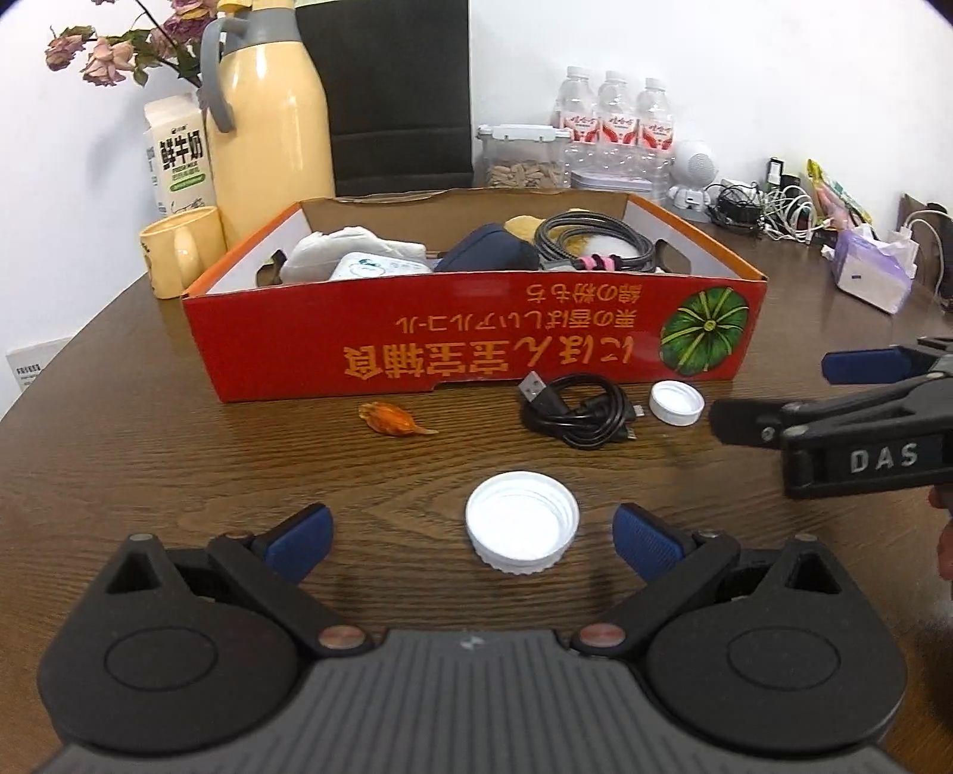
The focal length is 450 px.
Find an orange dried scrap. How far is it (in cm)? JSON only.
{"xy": [391, 418], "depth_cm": 21.2}
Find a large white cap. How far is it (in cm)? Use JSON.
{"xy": [521, 523], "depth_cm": 15.8}
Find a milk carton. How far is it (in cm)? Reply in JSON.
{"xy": [177, 161], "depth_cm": 40.8}
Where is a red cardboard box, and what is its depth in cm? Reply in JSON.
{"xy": [476, 350], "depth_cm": 22.7}
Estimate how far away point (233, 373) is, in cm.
22.5
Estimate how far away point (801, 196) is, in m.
0.562
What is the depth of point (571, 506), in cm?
16.2
